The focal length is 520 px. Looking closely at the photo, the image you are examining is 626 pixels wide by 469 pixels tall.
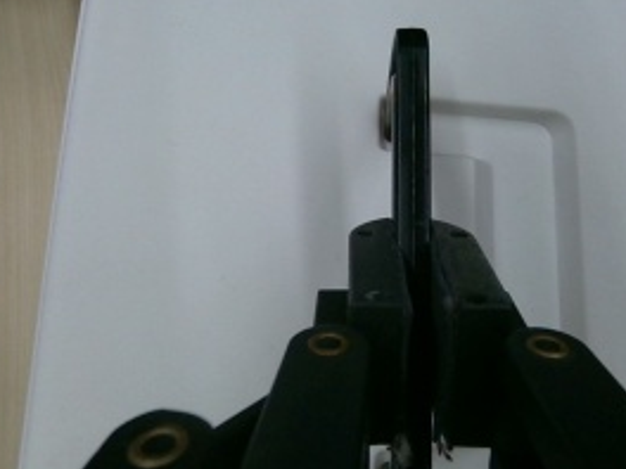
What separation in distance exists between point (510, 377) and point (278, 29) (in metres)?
0.11

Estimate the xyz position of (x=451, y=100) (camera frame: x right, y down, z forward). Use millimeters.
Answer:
(37, -36, 135)

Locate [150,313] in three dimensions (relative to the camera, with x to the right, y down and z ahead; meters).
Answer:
(-0.034, 0.017, 0.114)

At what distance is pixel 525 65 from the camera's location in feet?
0.45

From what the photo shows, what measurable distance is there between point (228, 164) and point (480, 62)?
0.243 feet

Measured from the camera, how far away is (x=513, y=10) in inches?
5.63

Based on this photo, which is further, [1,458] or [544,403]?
[1,458]

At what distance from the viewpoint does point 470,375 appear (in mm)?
73

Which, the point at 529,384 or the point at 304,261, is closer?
the point at 529,384

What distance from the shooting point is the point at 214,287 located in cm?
11.8

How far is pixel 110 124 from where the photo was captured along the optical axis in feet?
0.41

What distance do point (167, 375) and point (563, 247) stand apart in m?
0.10

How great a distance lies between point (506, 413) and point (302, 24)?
114 mm

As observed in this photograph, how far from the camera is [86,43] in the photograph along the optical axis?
13.1 centimetres

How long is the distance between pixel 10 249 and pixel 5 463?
0.13 metres

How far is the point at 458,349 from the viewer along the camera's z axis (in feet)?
0.24

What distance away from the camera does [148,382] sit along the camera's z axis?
0.360 feet

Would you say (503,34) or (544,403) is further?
(503,34)

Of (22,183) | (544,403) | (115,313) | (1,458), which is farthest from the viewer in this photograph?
(22,183)

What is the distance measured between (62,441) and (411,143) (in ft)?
0.29

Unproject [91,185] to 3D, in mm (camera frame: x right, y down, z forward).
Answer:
(-49, -11, 119)

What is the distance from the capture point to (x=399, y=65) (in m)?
0.10

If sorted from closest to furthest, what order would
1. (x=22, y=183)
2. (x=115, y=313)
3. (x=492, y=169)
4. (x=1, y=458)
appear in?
(x=115, y=313) < (x=492, y=169) < (x=1, y=458) < (x=22, y=183)
